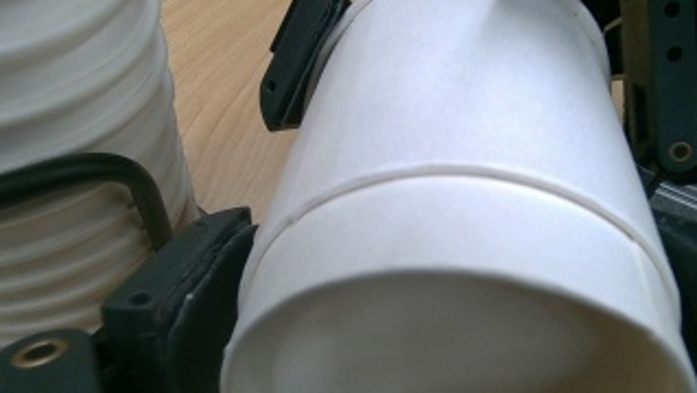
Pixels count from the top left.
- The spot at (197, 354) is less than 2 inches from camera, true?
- no
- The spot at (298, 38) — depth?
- about 4.9 inches
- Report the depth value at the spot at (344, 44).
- about 3.7 inches
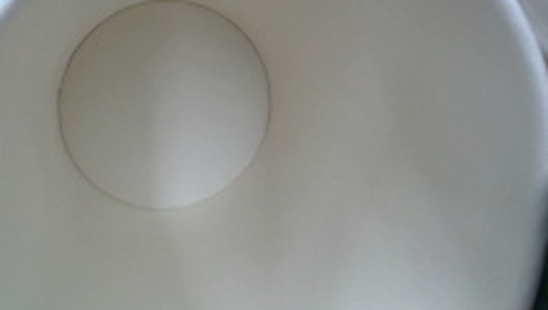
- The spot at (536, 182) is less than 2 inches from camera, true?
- no
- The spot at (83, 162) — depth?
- about 4.5 inches
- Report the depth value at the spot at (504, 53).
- about 2.7 inches
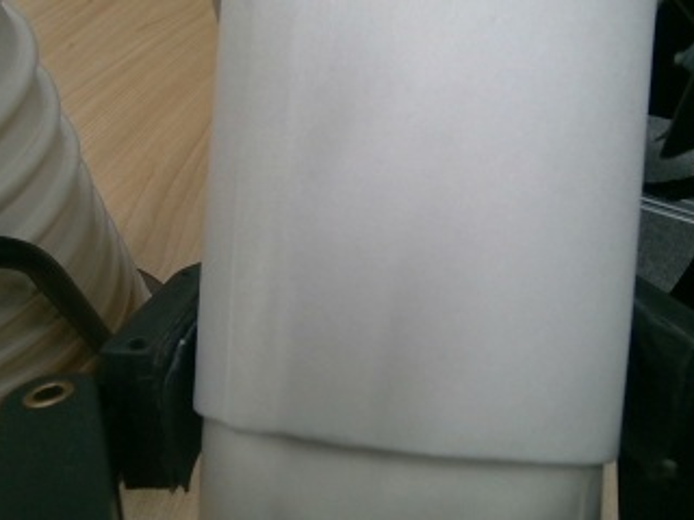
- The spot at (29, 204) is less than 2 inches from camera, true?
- no
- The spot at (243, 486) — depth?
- about 2.5 inches
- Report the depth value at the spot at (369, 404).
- about 2.3 inches
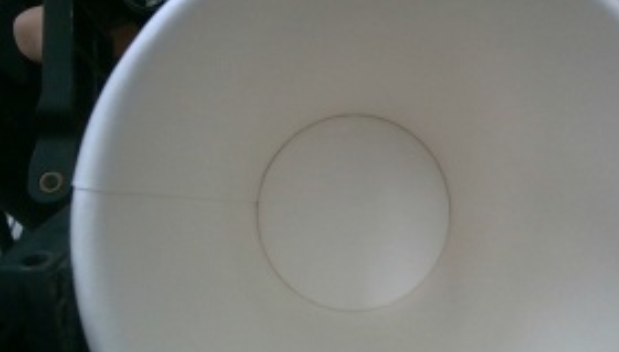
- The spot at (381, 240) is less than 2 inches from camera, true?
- no
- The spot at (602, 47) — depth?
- about 2.4 inches
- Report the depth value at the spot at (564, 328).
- about 3.0 inches
